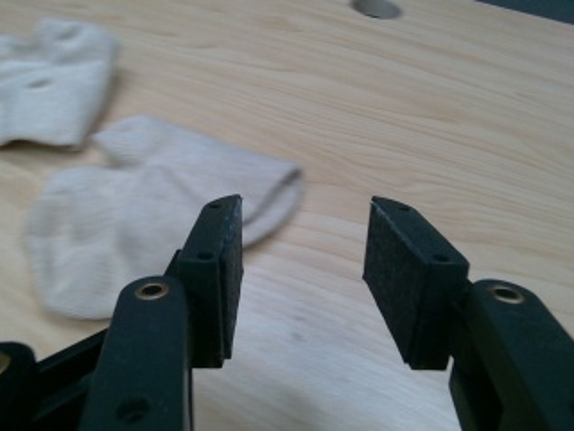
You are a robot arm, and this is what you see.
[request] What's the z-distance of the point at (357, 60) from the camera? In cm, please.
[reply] 29.3 centimetres.
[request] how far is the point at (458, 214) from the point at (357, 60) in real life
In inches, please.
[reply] 6.0 inches.
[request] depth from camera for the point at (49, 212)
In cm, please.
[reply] 17.2 centimetres.
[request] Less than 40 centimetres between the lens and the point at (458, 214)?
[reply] Yes.
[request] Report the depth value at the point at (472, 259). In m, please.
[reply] 0.183 metres.
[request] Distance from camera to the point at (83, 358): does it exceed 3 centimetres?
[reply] Yes.
